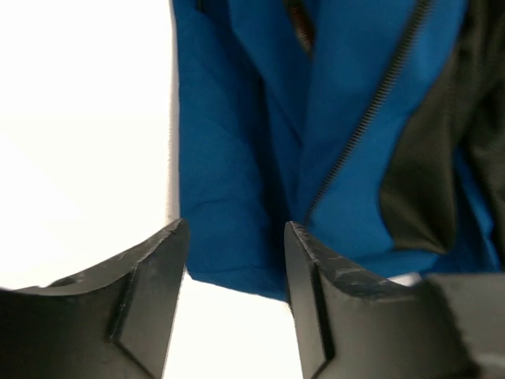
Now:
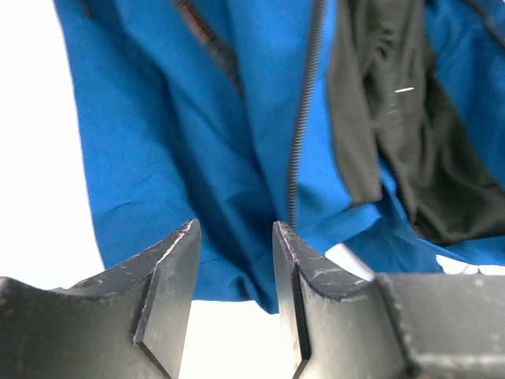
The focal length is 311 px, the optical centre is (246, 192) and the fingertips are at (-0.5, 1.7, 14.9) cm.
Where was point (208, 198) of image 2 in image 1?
[280, 201]
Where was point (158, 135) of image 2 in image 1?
[246, 134]
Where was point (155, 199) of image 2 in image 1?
[235, 199]
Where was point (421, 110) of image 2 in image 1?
out of view
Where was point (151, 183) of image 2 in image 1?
[233, 182]
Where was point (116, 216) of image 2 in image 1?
[199, 212]
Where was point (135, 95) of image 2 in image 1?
[231, 92]
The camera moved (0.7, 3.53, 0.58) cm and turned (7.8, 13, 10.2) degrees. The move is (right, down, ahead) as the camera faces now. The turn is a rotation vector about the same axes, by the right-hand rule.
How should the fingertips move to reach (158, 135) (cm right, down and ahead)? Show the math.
In image 1: (246, 134)
Lens distortion: small
Without the rotation = (246, 134) rotated by (-7.8, -13, -10.2) degrees = (168, 183)
Disparity in y = 183 - 135 = 48 px
Pixels from centre = 183 - 192 = -9 px
Depth = (focal length * move down - pixels from centre * move ahead) / disparity = (311 * 3.53 - (-9) * 0.58) / 48 = (1097.83 - (-5.22)) / 48 = 1103.05 / 48 = 23.0 cm
Right of the camera = (x - centre x) * depth / focal length = (158 - 246) * 23.0 / 311 = -6.5 cm
Down from the camera = (y - centre y) * depth / focal length = (135 - 192) * 23.0 / 311 = -4.2 cm
Offset = (right, down, depth) - fingertips = (-6.5, -4.2, 23.0) - (-0.5, 1.7, 14.9) = (-6.0, -5.9, 8.1) cm
Between the fingers? no
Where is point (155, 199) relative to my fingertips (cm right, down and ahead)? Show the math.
In image 1: (235, 199)
Lens distortion: small
Without the rotation = (235, 199) rotated by (-7.8, -13, -10.2) degrees = (168, 251)
Disparity in y = 251 - 199 = 52 px
Pixels from centre = 251 - 192 = 59 px
Depth = (focal length * move down - pixels from centre * move ahead) / disparity = (311 * 3.53 - 59 * 0.58) / 52 = (1097.83 - 34.22) / 52 = 1063.61 / 52 = 20.5 cm
Right of the camera = (x - centre x) * depth / focal length = (155 - 246) * 20.5 / 311 = -6.0 cm
Down from the camera = (y - centre y) * depth / focal length = (199 - 192) * 20.5 / 311 = 0.5 cm
Offset = (right, down, depth) - fingertips = (-6.0, 0.5, 20.5) - (-0.5, 1.7, 14.9) = (-5.5, -1.2, 5.6) cm
Between the fingers? no
